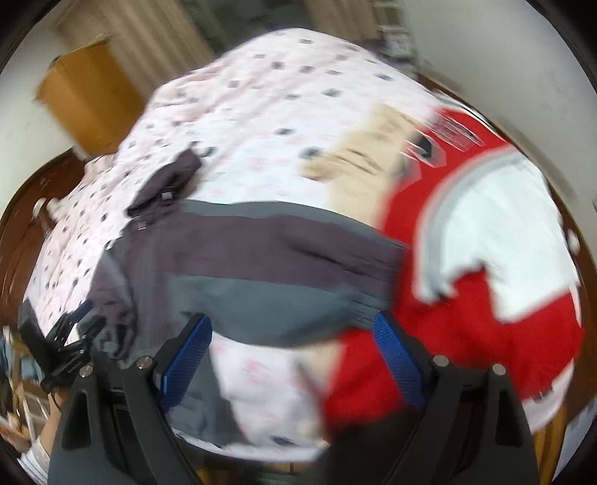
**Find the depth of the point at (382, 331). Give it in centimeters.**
9.9 centimeters

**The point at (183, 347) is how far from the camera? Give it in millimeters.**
78 millimeters

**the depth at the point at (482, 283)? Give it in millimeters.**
123 millimeters

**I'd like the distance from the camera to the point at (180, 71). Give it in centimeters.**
138.6 centimeters

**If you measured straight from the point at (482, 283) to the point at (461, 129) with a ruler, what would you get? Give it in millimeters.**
191 millimeters

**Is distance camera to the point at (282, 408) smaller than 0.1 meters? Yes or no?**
no

